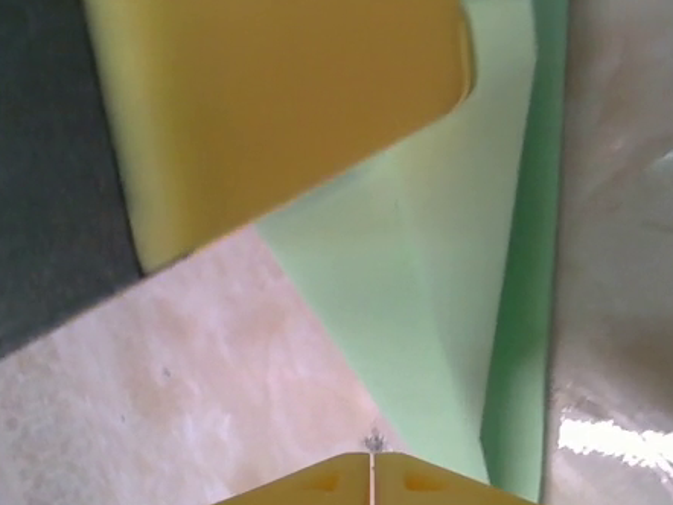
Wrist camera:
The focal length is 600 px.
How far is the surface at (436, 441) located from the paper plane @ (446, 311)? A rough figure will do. My estimate is 3 centimeters.
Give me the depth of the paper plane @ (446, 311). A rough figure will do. About 12 centimeters from the camera.
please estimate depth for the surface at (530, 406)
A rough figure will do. 11 centimeters, roughly.
